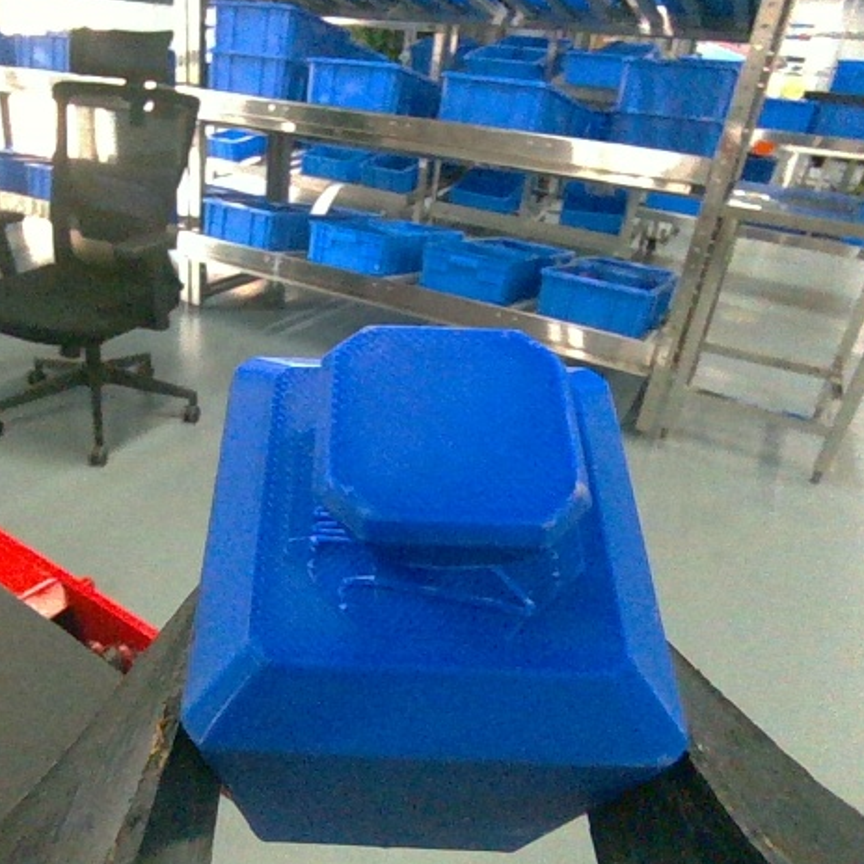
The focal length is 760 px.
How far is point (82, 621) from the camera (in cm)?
50.9
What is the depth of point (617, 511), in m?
0.07
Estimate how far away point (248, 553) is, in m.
0.07
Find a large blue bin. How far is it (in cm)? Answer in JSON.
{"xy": [427, 583], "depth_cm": 6.7}
